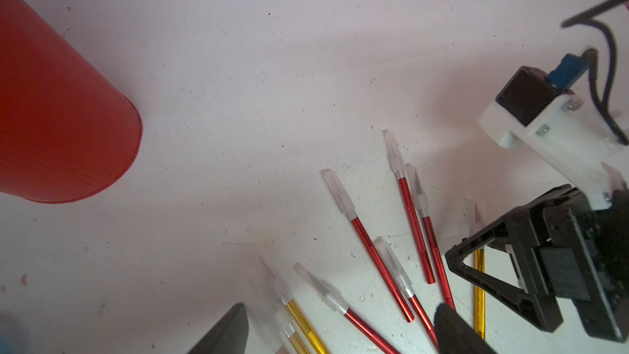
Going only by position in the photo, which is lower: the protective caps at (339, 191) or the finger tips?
the finger tips

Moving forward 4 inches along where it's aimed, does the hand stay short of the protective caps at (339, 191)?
yes

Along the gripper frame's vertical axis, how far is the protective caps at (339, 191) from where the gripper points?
down by 1.0 inches

